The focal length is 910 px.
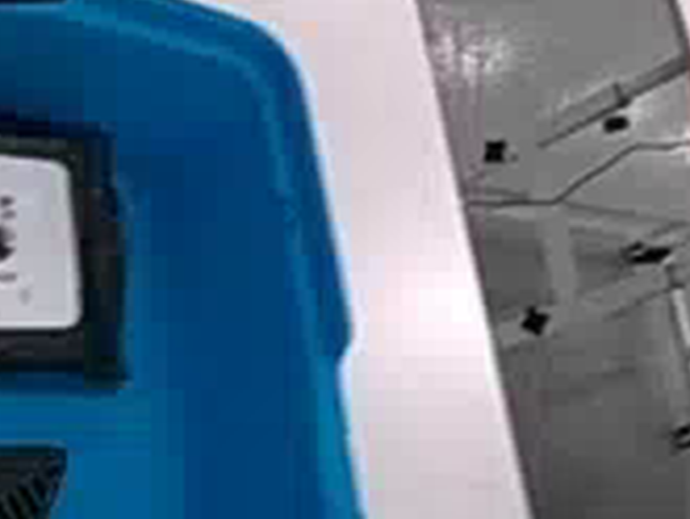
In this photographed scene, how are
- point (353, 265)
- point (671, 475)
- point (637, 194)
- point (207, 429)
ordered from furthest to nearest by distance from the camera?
point (637, 194) > point (671, 475) > point (353, 265) > point (207, 429)

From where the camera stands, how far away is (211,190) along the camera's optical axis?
1.138ft

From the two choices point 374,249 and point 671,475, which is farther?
point 671,475

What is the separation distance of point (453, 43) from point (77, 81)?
184.0cm

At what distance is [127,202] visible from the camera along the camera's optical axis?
359 millimetres

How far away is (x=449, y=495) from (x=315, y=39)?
0.241 metres

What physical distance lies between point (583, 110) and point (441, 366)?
0.899 m

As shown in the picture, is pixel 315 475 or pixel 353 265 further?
pixel 353 265

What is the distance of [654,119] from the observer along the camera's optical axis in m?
2.723

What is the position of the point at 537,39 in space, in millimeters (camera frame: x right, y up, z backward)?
(510, 581, -2357)

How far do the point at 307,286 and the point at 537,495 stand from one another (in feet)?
5.014

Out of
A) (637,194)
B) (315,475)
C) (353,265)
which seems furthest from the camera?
(637,194)

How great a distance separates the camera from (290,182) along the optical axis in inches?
12.87

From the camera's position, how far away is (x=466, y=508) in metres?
0.447

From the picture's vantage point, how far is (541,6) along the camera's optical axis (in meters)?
2.424

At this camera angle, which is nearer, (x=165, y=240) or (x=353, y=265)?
(x=165, y=240)

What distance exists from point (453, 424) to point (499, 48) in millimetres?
1874

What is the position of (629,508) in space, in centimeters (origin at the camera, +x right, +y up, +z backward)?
(60.7, -52.9, -193.0)

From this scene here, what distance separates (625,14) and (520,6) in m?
0.635

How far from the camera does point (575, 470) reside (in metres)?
1.833

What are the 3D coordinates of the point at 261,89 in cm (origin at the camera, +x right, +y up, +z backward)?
(-3.0, 6.2, -33.3)

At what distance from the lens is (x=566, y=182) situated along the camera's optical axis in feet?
7.324

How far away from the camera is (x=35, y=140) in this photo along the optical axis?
30.8 cm
